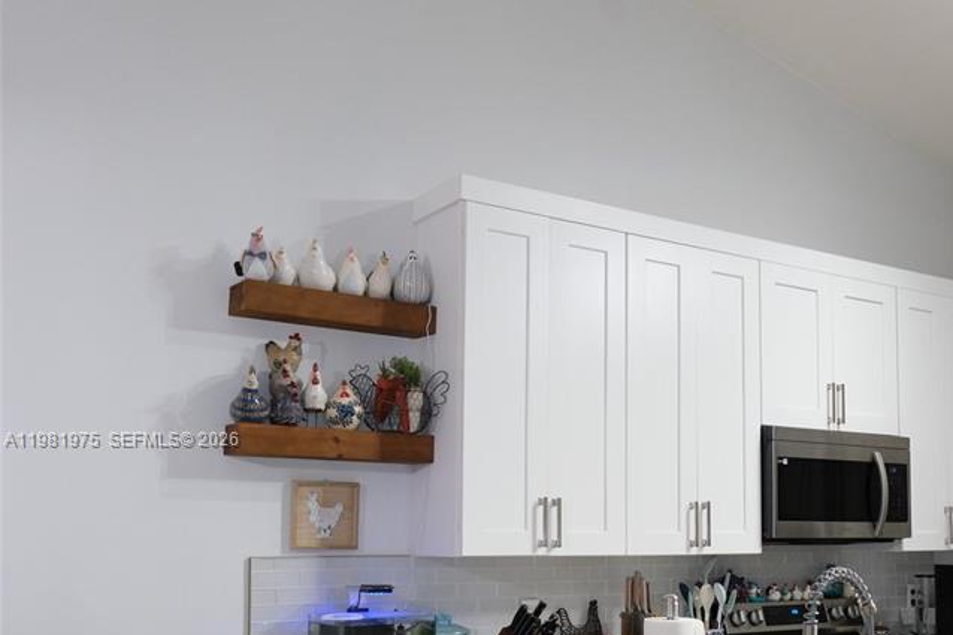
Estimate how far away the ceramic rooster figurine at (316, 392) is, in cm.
336.4
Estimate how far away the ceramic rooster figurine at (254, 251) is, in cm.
328.1
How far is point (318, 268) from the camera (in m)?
3.339
